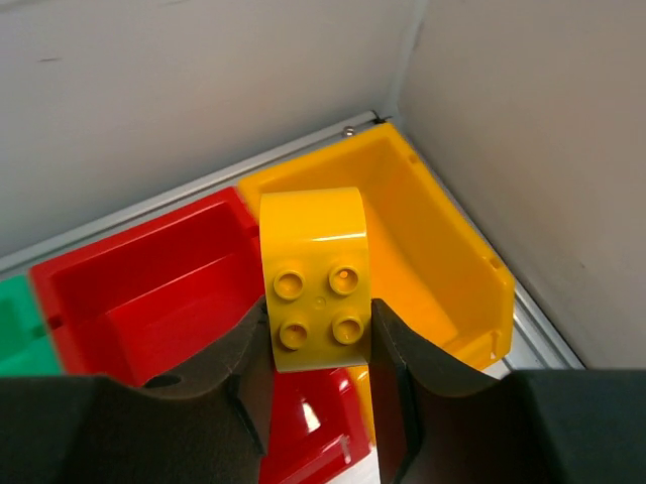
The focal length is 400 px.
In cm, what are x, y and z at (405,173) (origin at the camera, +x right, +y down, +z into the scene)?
(5.4, -5.0, 27.9)

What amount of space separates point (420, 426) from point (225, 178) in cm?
32.3

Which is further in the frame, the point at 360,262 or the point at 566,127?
the point at 566,127

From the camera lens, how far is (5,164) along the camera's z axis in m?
0.255

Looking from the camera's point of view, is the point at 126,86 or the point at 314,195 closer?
the point at 314,195

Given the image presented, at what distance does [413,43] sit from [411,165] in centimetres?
17.0

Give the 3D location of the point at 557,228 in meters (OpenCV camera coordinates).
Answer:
(0.192, -0.014, 0.329)

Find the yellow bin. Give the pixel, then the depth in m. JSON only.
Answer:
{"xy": [459, 243], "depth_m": 0.262}

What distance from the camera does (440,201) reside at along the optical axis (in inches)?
10.44

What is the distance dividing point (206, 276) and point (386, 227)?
148mm

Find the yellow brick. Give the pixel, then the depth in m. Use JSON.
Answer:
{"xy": [315, 266], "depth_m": 0.117}

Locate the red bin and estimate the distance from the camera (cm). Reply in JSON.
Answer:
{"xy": [152, 292], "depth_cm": 28.3}

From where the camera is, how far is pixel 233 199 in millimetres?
240

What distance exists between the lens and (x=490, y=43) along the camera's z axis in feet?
0.992

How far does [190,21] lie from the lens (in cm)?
24.4

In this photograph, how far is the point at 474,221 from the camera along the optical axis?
1.343 feet

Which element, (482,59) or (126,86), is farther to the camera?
(482,59)

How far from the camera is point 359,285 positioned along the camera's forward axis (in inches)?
4.64

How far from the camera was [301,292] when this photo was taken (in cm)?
11.5

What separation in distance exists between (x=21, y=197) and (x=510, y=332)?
0.355 meters
